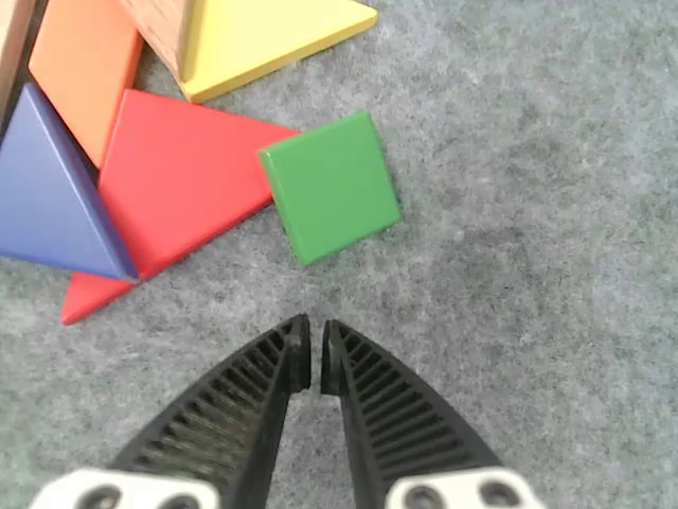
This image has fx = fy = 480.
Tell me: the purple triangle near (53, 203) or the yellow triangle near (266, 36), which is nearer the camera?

the purple triangle

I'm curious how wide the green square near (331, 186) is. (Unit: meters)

About 0.035 m, judging by the image.

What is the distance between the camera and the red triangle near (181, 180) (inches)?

Around 5.4 in.

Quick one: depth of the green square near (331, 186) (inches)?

Somewhere near 5.3 in.

